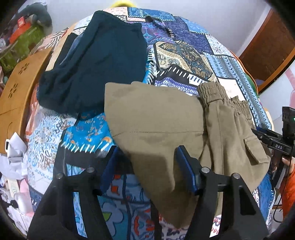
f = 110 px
[request] Would you say the khaki pants at x=157, y=125 or the dark folded garment at x=95, y=64 is farther from the camera?
[reply] the dark folded garment
[request] Would you say the spot at pixel x=99, y=69 or the spot at pixel x=116, y=100 is farther from the camera?
[reply] the spot at pixel x=99, y=69
[request] Would you say the spot at pixel x=220, y=170 or the spot at pixel x=78, y=124 is farther from the camera?
[reply] the spot at pixel x=78, y=124
[request] Would you say the spot at pixel x=76, y=130 or the spot at pixel x=143, y=113 is farther from the camera?
[reply] the spot at pixel x=76, y=130
[request] Determine whether the spot at pixel x=158, y=143 is positioned at a distance of less than 140 millimeters from the camera. Write 1 for yes and 0 for no.
[reply] 1
[request] I'd like to know the distance between the spot at pixel x=99, y=69 and the khaki pants at x=157, y=125.
[reply] 199 millimeters
[request] How much is the distance from the spot at pixel x=76, y=130 to the spot at pixel x=143, y=113?
[reply] 167 millimeters
[request] I'm wondering how far the spot at pixel x=116, y=100 is from the dark folded garment at x=95, y=64.
[reply] 168 millimeters
